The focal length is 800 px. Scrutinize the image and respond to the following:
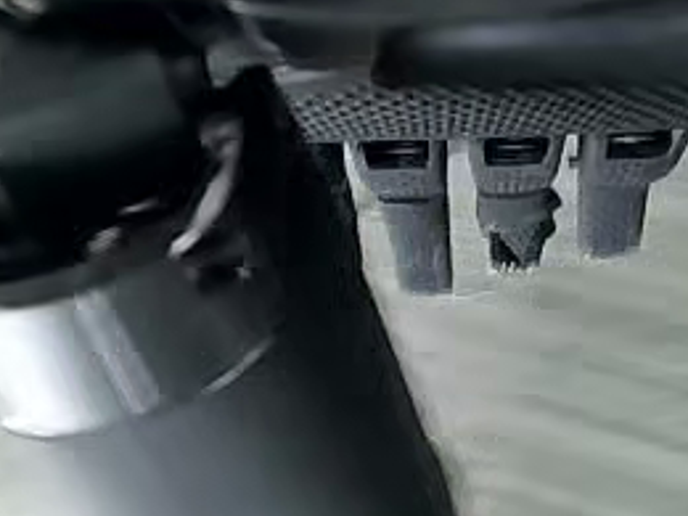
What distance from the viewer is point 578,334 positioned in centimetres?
57.4

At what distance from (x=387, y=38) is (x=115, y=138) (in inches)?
0.87

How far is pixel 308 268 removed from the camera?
7.0 cm

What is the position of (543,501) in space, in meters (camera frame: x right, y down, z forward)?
(0.153, 0.187, 0.585)

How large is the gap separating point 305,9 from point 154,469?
3.9cm

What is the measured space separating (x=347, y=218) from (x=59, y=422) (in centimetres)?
3.2

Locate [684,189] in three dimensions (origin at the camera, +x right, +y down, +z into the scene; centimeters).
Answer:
(23.7, -4.8, 54.3)

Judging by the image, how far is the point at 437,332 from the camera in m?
0.621

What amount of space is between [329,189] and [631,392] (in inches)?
21.10

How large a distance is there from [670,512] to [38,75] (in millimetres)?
582

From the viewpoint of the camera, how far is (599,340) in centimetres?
56.8

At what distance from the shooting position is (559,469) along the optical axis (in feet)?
1.903

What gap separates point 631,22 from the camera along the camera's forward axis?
2.30 inches

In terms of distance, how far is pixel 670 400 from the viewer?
0.545 meters

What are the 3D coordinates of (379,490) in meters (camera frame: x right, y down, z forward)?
(0.003, 0.023, 0.075)

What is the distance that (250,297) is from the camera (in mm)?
65

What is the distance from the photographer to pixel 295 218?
69mm

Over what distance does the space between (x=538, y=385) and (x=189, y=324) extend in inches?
21.87
